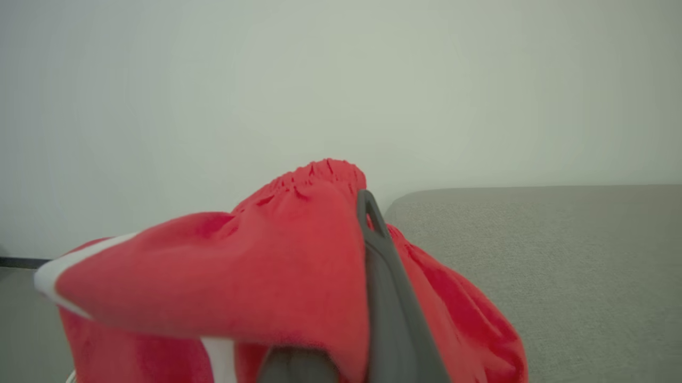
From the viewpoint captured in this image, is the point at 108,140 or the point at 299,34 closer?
the point at 299,34

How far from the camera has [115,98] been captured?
552 millimetres

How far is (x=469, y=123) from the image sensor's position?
515 millimetres

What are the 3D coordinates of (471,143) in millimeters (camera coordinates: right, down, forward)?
(263, -96, 536)

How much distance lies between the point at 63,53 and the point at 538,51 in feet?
3.020

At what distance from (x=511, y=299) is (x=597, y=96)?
1.472 ft

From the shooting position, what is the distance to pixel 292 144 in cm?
57.4

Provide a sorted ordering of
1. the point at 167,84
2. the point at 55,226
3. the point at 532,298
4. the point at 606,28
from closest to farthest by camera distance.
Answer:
1. the point at 532,298
2. the point at 606,28
3. the point at 167,84
4. the point at 55,226

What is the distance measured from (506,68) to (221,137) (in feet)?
1.892

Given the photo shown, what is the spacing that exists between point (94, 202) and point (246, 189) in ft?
1.508

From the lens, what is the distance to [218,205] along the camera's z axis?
0.671m

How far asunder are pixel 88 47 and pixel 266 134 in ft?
1.289

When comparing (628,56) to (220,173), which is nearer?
(628,56)

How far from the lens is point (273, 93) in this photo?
0.522 metres

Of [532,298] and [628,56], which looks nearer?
[532,298]

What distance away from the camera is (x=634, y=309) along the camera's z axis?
9.62 inches

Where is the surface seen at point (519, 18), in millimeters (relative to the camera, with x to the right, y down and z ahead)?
(287, -279, 415)

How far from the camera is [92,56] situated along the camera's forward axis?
1.677 ft

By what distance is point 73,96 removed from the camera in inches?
21.91

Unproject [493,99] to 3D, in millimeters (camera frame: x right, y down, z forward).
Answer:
(283, -169, 488)

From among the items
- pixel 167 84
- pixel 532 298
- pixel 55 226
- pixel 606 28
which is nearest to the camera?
pixel 532 298

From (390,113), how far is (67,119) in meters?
0.742

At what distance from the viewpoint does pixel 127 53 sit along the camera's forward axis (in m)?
0.503
